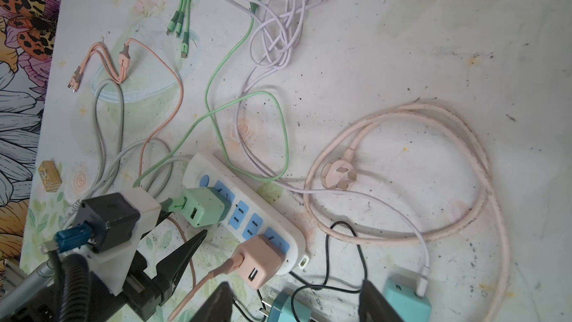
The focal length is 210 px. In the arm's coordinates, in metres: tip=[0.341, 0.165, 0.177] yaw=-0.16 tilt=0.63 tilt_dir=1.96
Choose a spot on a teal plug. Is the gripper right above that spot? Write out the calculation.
Teal plug: pixel (412, 307)
Where the gripper would land: (342, 226)
Gap right in the picture ~ 0.068 m
Gap up in the picture ~ -0.062 m
Picture right, in the arm's axes = (cos(yaw), sin(yaw)) = (cos(-0.16), sin(-0.16)) = (0.987, -0.159)
Picture up, in the arm's axes = (-sin(yaw), cos(yaw)) = (0.159, 0.987)
Move = gap right * picture right + gap up * picture up = 0.068 * (0.987, -0.159) + (-0.062) * (0.159, 0.987) = (0.057, -0.072) m
New position = tip + move = (0.341, 0.165) + (0.057, -0.072) = (0.398, 0.093) m
Distance to move = sqrt(0.057**2 + (-0.072)**2) = 0.092 m
Lined up (within 0.02 m)? 0.092 >= 0.02, so no
